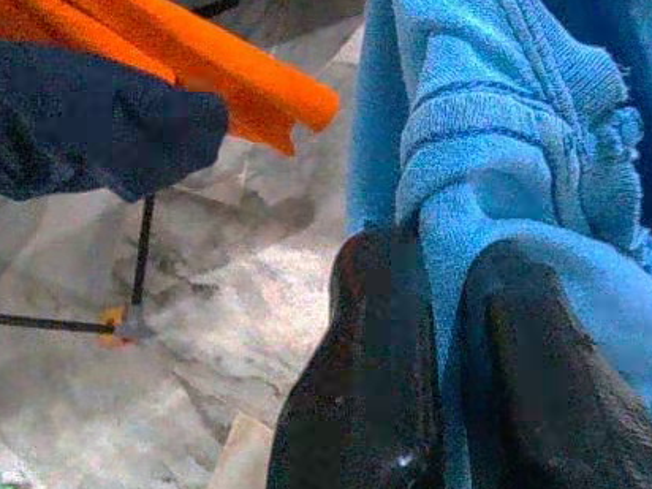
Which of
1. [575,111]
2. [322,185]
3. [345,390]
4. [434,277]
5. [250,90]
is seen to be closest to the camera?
[345,390]

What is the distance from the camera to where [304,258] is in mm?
997

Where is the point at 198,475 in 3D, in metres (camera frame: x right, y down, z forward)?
(-0.190, 0.350, 1.007)

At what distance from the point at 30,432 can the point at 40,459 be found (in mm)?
62

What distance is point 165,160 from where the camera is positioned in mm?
671

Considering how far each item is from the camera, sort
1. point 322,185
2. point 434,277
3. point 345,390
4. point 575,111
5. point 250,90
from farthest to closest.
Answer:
1. point 322,185
2. point 250,90
3. point 575,111
4. point 434,277
5. point 345,390

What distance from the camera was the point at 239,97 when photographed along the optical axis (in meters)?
0.758

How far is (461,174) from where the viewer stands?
90 millimetres

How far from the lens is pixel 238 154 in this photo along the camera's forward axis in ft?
3.755

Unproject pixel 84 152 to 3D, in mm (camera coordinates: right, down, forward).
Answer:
(-221, -85, 613)

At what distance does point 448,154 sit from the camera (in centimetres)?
9.2

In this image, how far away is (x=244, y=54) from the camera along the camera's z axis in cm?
71.0

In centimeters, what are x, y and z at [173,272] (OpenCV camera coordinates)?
(-26.5, 4.9, 115.9)

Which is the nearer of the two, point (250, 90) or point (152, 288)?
point (250, 90)

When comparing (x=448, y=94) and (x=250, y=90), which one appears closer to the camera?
(x=448, y=94)

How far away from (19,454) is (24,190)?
0.787 m

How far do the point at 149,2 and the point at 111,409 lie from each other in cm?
76.2

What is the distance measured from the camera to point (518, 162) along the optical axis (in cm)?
9.6

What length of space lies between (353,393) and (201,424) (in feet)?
3.343

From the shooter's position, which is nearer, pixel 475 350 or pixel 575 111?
pixel 475 350

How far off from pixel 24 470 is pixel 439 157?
135.1 centimetres

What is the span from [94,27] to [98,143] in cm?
11.8

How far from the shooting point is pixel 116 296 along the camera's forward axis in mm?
1236
